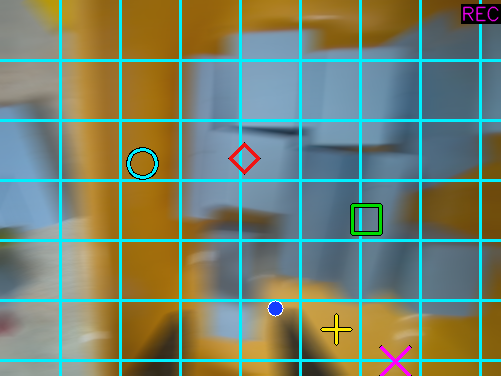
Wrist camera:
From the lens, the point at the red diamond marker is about 0.08 m away.
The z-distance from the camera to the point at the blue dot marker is 0.13 m.
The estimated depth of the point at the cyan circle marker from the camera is 0.07 m.
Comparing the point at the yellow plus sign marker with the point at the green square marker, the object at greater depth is the point at the yellow plus sign marker.
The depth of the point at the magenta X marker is 0.13 m.
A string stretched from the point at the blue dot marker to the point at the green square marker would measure 0.08 m.
